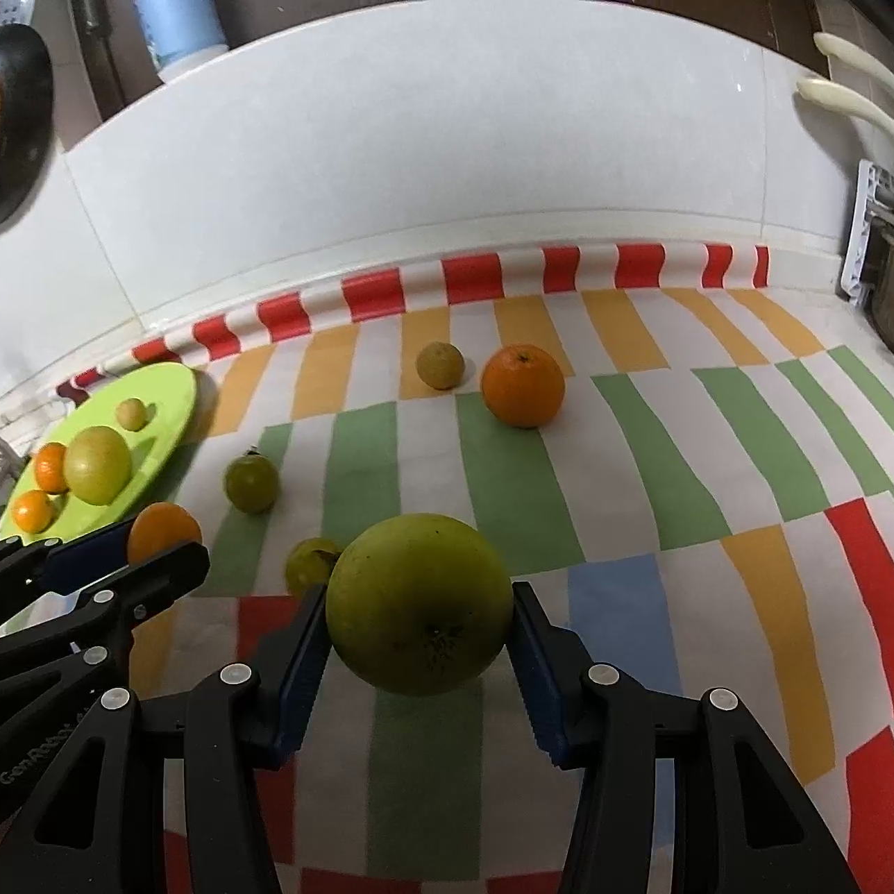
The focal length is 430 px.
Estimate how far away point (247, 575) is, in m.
0.18
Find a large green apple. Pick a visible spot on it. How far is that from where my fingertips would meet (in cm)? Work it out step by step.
Where the fingertips would meet: at (422, 595), depth ≈ 12.9 cm
Large green apple: at (420, 602), depth ≈ 9.2 cm
Forward = object depth - fingertip depth = 9.2 - 12.9 = -3.7 cm
Right of the fingertips ≈ -0.1 cm
Down from the fingertips ≈ -0.9 cm
Straight-line distance = sqrt(forward^2 + right^2 + down^2) = sqrt((-3.7)^2 + (-0.1)^2 + (-0.9)^2) = 3.8 cm
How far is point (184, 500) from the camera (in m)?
0.22
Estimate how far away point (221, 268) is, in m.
0.30
